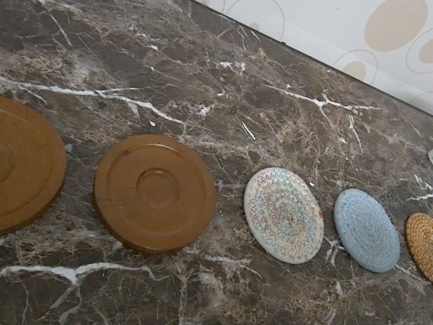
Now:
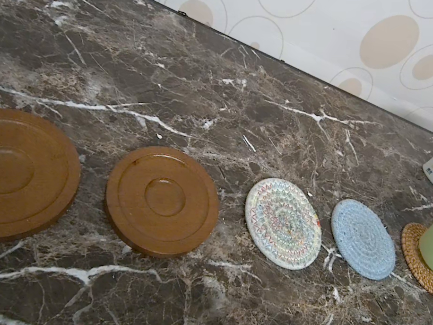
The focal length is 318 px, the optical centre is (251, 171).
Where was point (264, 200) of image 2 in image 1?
[264, 191]
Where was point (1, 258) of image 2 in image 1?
out of view
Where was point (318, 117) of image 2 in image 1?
[320, 102]
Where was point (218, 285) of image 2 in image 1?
[215, 281]
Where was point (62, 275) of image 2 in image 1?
[47, 274]
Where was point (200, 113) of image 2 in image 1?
[196, 99]
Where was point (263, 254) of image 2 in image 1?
[263, 248]
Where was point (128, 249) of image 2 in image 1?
[119, 245]
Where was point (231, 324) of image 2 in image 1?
[229, 323]
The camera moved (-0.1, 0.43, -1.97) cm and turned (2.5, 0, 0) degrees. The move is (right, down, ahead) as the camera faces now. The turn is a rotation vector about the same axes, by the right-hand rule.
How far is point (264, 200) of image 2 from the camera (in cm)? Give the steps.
In image 1: (264, 191)
Lens distortion: small
Without the rotation = (264, 191) rotated by (-2.5, 0, 0) degrees = (264, 205)
Disparity in y = 205 - 200 = 5 px, too small to triangulate
Depth ≈ 37.5 cm
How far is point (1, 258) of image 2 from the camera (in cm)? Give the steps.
In image 1: out of view, so can't triangulate
Depth ≈ 23.2 cm
